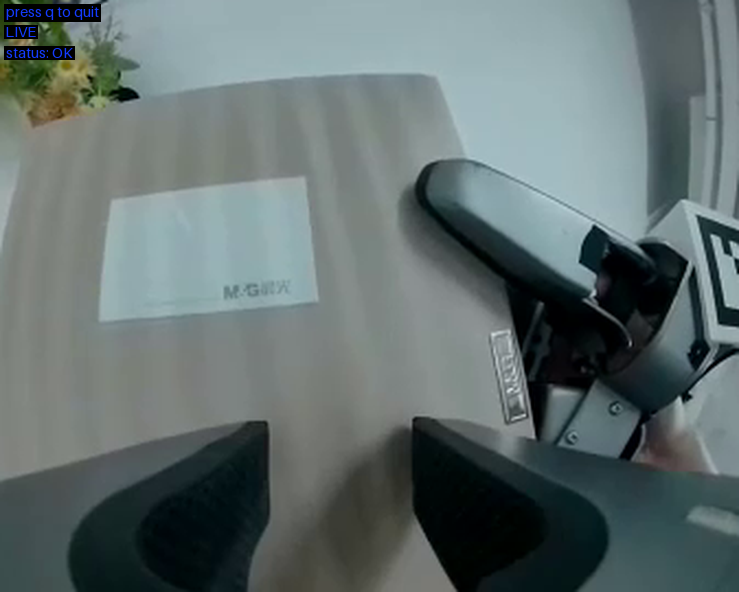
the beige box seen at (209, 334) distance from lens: 4.9 in
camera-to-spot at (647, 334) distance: 5.0 in
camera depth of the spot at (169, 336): 4.8 in
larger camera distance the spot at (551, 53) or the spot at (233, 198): The spot at (551, 53)
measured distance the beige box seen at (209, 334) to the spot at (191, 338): 0.3 in
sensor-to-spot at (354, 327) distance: 5.1 in
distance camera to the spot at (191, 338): 4.9 in
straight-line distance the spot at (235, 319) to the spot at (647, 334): 7.1 in
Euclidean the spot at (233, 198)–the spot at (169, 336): 2.5 in
